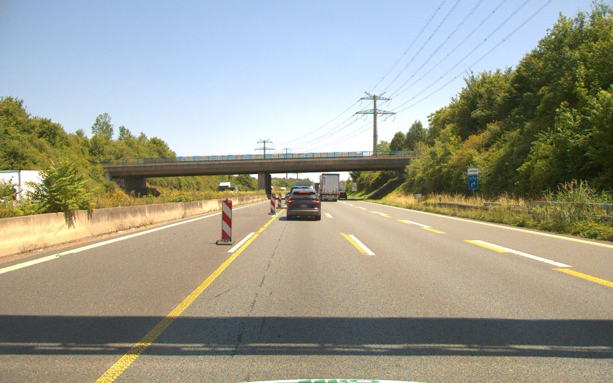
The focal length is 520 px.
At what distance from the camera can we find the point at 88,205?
15.9 m

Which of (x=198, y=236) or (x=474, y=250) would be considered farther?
(x=198, y=236)

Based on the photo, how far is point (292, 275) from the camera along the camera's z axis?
9.28 meters

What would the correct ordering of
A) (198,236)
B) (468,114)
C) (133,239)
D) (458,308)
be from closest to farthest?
(458,308) < (133,239) < (198,236) < (468,114)

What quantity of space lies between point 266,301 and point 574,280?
5.76 m

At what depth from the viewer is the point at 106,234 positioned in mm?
16514

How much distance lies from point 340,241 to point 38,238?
8222mm

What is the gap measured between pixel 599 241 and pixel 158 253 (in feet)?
45.7

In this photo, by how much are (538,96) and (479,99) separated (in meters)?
15.3

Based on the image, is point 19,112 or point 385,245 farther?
point 19,112

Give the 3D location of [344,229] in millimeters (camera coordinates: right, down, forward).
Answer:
(1323, 1586, 20878)

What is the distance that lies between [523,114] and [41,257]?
42.5 meters

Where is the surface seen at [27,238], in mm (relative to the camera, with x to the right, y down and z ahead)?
(-6692, 1127, 12130)

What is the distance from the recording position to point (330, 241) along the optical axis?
51.6 ft

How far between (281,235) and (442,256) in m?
6.86

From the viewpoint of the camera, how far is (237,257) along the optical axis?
11.9m

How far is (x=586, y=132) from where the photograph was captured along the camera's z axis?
29.8 m

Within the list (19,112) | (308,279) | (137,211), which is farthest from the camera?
(19,112)

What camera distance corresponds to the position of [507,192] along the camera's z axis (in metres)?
36.4

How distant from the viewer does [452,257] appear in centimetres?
1220

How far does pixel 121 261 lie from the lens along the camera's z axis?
1082cm

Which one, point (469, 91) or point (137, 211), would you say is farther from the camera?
point (469, 91)

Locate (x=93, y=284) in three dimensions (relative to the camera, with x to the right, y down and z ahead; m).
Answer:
(-3.49, 1.46, 8.24)
